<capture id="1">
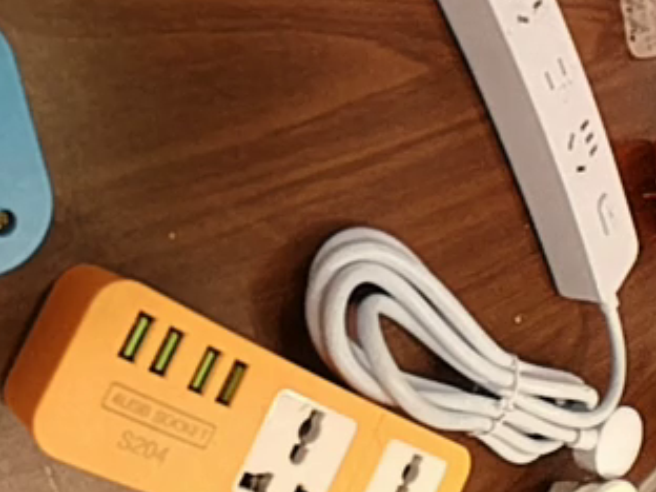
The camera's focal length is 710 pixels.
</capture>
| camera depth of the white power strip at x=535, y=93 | 269 mm |
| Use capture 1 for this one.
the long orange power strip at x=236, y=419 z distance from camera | 187 mm |
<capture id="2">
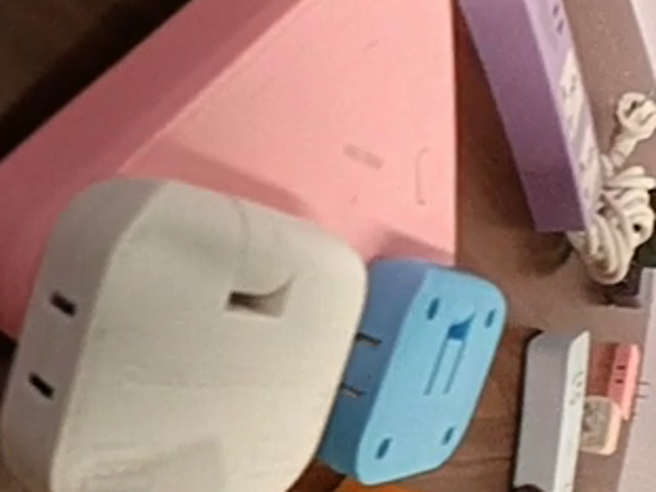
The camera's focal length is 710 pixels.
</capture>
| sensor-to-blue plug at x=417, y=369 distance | 170 mm |
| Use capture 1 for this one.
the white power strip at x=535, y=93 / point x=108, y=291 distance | 186 mm |
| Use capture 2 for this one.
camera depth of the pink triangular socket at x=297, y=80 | 133 mm |
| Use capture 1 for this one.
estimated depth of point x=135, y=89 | 195 mm |
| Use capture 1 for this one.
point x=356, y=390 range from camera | 225 mm |
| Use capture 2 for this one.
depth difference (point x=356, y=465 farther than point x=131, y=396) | 63 mm |
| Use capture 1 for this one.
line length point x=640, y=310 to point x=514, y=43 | 209 mm |
